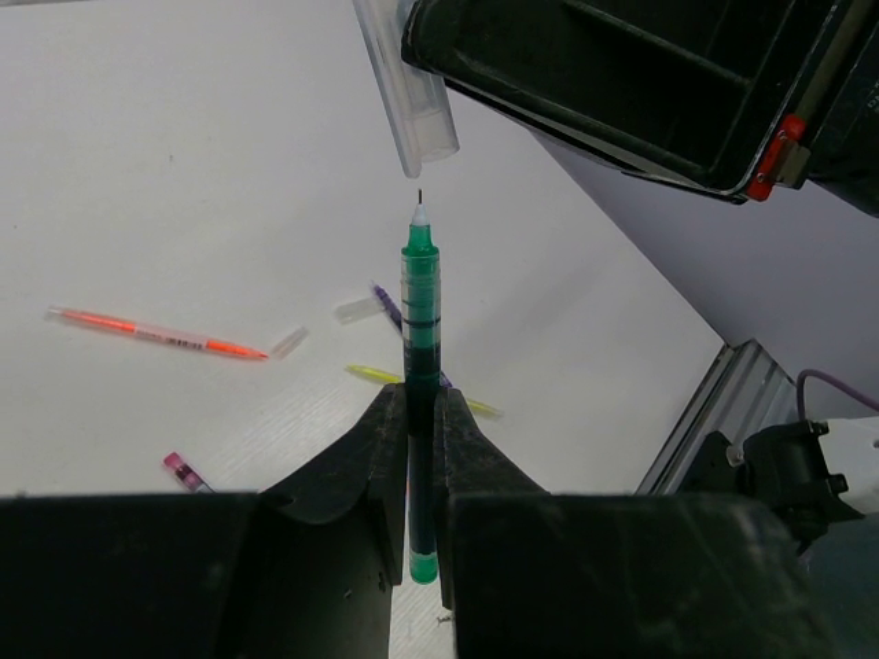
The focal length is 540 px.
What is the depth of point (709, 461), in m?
0.567
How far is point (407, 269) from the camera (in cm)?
13.3
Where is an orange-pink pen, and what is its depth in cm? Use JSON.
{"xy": [139, 330], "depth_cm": 38.0}
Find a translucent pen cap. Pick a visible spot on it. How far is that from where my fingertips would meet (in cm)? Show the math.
Where the fingertips would meet: pixel (422, 395), depth ≈ 14.9 cm
Translucent pen cap: pixel (414, 95), depth ≈ 12.0 cm
Ahead = object depth − fingertip depth = 12.0 − 14.9 = -2.9 cm
Right of the fingertips ≈ -0.1 cm
Down from the fingertips ≈ -7.0 cm
Straight-line distance = √(ahead² + right² + down²) = √((-2.9)² + (-0.1)² + (-7.0)²) = 7.6 cm
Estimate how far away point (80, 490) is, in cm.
32.2
